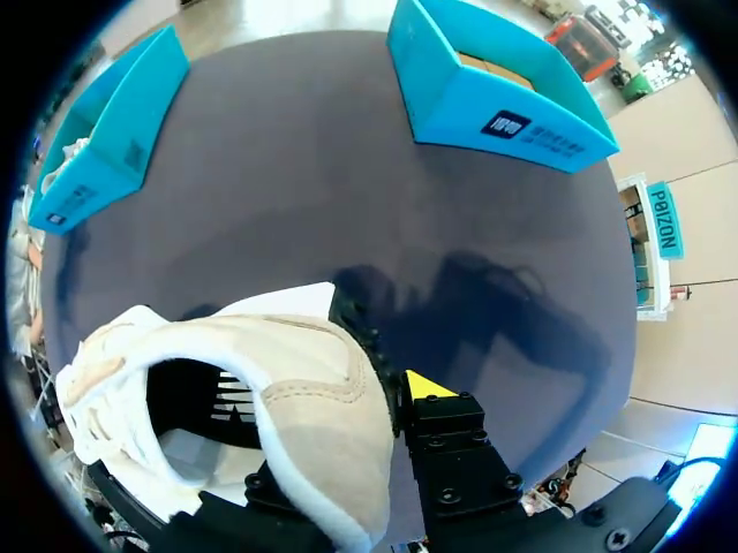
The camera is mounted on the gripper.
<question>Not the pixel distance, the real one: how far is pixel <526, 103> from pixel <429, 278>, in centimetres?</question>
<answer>Best guess: 24.4 cm.</answer>
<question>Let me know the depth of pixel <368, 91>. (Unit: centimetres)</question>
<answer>Roughly 27.5 cm.</answer>
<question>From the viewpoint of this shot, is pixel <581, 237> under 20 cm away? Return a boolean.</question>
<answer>false</answer>
